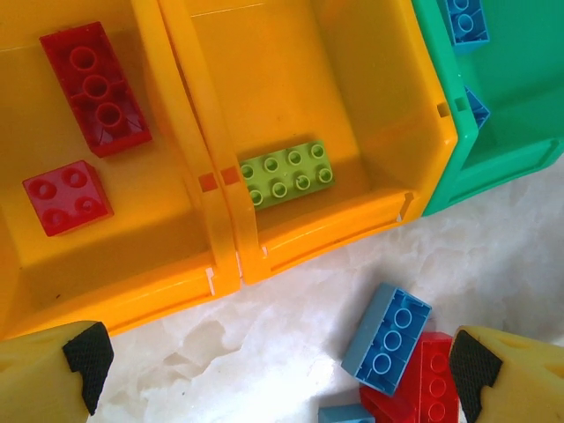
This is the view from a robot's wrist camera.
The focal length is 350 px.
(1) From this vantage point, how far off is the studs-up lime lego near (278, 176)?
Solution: 0.218 m
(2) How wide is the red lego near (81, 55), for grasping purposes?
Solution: 0.031 m
